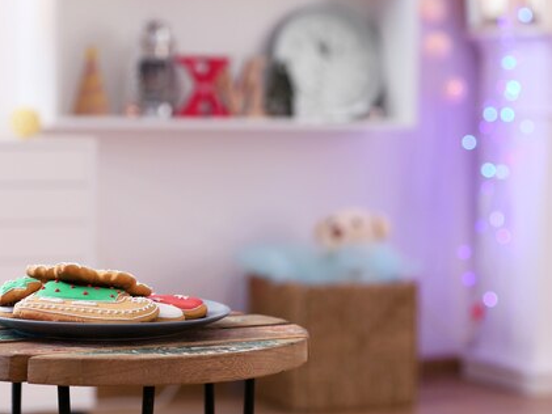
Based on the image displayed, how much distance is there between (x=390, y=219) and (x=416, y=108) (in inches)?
15.2

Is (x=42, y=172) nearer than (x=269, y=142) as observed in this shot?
Yes

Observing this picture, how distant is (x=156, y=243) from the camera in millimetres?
3809

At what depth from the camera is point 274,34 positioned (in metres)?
3.88

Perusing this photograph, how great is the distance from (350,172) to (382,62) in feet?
1.14

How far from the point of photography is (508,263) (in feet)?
13.3

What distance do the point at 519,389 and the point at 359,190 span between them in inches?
29.7

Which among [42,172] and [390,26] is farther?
[390,26]

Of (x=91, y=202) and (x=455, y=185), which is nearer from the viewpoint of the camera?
(x=91, y=202)

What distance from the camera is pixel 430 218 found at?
4191 mm

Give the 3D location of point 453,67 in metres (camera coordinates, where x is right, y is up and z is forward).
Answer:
(0.55, 0.43, 4.18)

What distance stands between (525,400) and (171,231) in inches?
44.0

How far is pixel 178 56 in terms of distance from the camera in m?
3.67

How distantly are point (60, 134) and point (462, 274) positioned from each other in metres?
1.36

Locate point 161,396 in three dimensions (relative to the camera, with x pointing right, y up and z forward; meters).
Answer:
(-0.32, -0.52, 3.73)

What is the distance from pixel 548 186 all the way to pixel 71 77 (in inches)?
55.3

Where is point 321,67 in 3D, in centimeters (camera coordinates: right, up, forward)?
(13, 40, 389)

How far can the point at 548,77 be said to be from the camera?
3912 mm

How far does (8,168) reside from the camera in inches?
126

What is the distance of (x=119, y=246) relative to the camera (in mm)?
3767

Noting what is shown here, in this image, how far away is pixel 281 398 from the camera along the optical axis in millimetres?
3669
